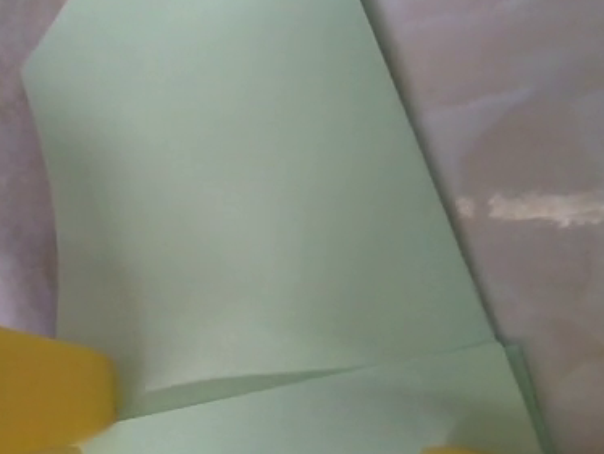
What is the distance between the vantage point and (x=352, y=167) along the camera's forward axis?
0.107 m

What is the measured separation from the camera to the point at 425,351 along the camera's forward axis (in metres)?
0.098

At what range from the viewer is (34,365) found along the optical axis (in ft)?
0.418

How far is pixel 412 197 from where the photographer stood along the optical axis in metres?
0.100

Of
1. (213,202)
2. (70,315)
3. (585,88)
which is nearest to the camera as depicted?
(585,88)

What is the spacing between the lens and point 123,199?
160 millimetres

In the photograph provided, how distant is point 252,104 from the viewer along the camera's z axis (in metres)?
0.123

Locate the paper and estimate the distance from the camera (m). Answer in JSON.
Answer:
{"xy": [233, 199], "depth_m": 0.128}

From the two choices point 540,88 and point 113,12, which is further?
point 113,12

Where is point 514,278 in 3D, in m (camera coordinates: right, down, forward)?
(0.029, 0.007, 0.090)

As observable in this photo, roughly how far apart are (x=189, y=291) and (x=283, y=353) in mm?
32

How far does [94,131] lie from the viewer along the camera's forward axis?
16.9cm

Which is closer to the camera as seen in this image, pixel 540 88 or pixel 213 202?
pixel 540 88

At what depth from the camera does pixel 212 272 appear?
0.134 m

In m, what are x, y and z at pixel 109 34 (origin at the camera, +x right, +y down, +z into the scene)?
(-0.050, -0.050, 0.161)

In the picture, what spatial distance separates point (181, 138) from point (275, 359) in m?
0.054

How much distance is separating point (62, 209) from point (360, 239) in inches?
4.50

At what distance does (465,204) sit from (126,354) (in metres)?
0.104
